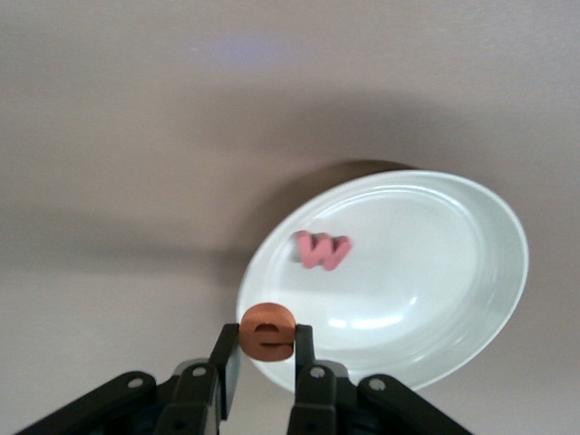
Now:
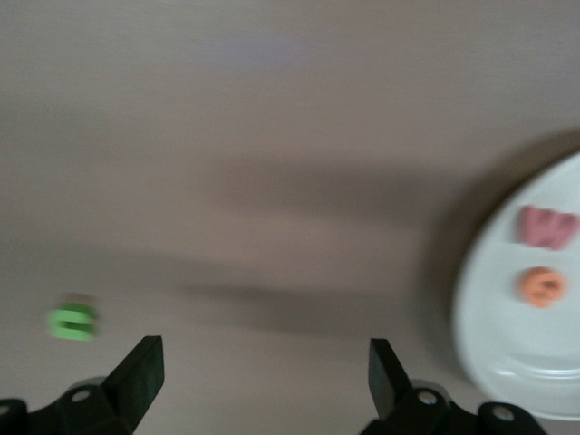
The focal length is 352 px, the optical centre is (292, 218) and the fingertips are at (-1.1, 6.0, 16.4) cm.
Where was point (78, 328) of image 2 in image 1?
out of view
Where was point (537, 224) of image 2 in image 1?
[311, 247]
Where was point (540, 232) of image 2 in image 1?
[314, 254]
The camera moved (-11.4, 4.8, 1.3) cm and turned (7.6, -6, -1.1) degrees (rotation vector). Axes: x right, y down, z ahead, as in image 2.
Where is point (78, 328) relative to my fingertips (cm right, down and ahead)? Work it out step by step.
In image 1: out of view, so can't triangulate
Depth by eye: about 23.1 cm
Right of the camera: about -14.2 cm
Down from the camera: about 7.3 cm
Offset = (right, down, depth) - fingertips = (-14.2, 7.3, 23.1) - (-1.1, 6.0, 16.4) = (-13.1, 1.3, 6.7) cm
Would closing now pinch that exact spot? no
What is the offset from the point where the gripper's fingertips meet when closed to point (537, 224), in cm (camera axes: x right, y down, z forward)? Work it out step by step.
In image 1: (311, 247)
Lens distortion: small
Without the rotation = (311, 247) rotated by (-7.6, 6, 1.1) degrees = (348, 296)
Parallax in x = 348 - 537 = -189 px
Pixels from centre = 348 - 292 = 56 px
Depth = (focal length * move right - pixels from centre * move ahead) / parallax = (352 * (-11.4) - 56 * 1.3) / (-189) = (-4012.8 - 72.8) / (-189) = -4085.6 / (-189) = 21.6 cm
Right of the camera: about 15.3 cm
Down from the camera: about 0.3 cm
Offset = (right, down, depth) - fingertips = (15.3, 0.3, 21.6) - (-1.1, 6.0, 16.4) = (16.4, -5.7, 5.2) cm
Would closing now pinch that exact spot? no
